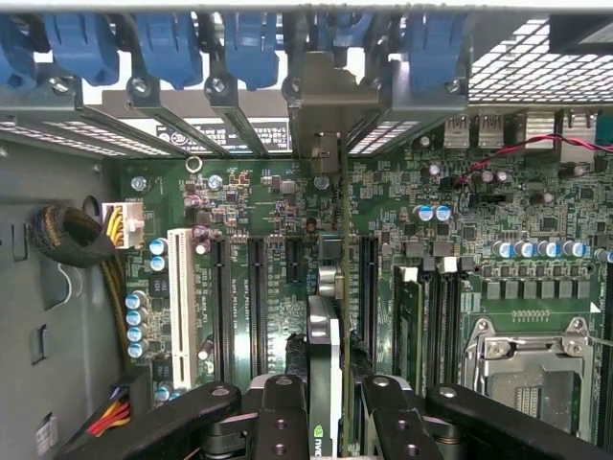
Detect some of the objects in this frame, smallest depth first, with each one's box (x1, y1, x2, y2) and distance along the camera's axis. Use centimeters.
blue plastic clip: [135, 12, 203, 90]; 8.2 cm
blue plastic clip: [44, 12, 120, 86]; 8.3 cm
blue plastic clip: [404, 12, 465, 92]; 8.3 cm
blue plastic clip: [223, 12, 279, 90]; 8.6 cm
blue plastic clip: [333, 12, 373, 48]; 8.9 cm
black cable bundle: [30, 205, 130, 368]; 14.9 cm
white power connector: [102, 201, 145, 249]; 19.2 cm
white PCI slot: [168, 228, 197, 389]; 19.9 cm
silver capacitor: [125, 290, 148, 310]; 20.4 cm
silver capacitor: [125, 308, 148, 326]; 20.5 cm
black memory slot: [444, 273, 461, 383]; 20.6 cm
black memory slot: [285, 237, 304, 284]; 20.8 cm
black memory slot: [359, 236, 378, 363]; 20.8 cm
black memory slot: [247, 237, 267, 379]; 20.9 cm
green motherboard: [122, 149, 613, 441]; 21.1 cm
black memory slot: [211, 238, 234, 382]; 21.1 cm
black memory slot: [425, 273, 444, 388]; 21.6 cm

